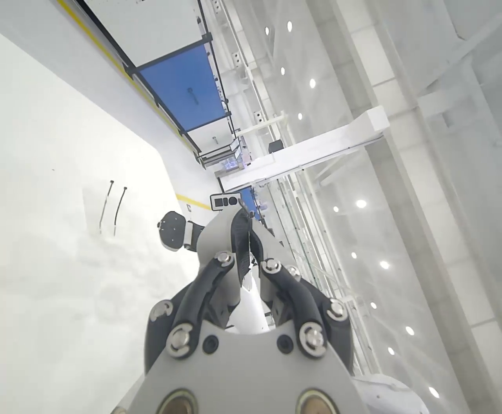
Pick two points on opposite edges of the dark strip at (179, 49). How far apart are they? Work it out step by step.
True size ≈ 74.5 cm
Opposite edges: (137, 70), (211, 35)
Size in pixels = √((211 − 137)² + (70 − 35)²) = 82 px
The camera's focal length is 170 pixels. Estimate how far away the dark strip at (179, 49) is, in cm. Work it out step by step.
Depth = focal length × true size ÷ size in pixels = 170 × 74.5 ÷ 82 = 154.5 cm
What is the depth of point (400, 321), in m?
3.498
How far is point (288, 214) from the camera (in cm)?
481.3
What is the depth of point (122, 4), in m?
1.216
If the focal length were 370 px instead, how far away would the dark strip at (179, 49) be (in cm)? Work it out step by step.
Depth = focal length × true size ÷ size in pixels = 370 × 74.5 ÷ 82 = 336.2 cm
